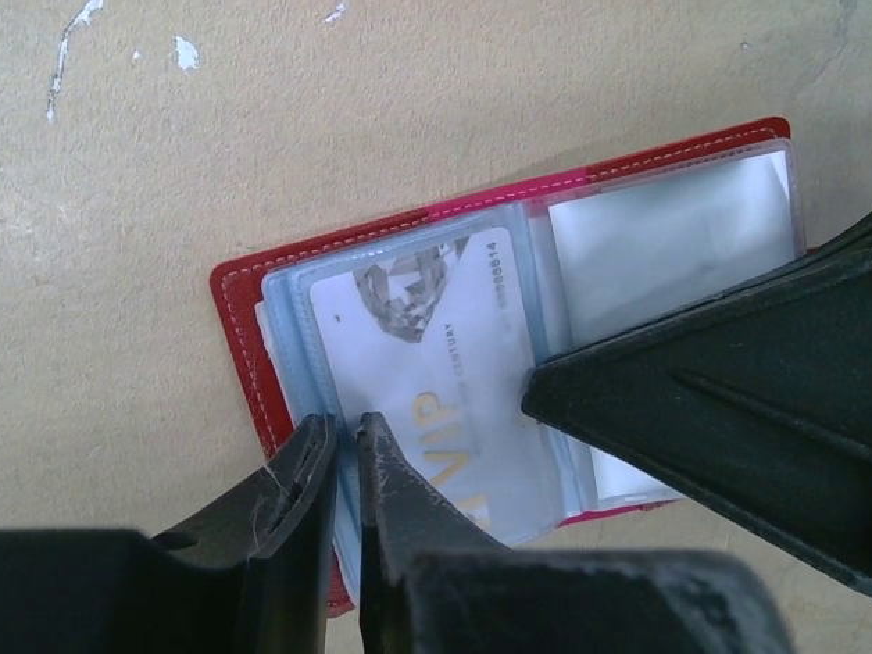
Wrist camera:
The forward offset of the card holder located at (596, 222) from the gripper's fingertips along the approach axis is 4.2 centimetres.
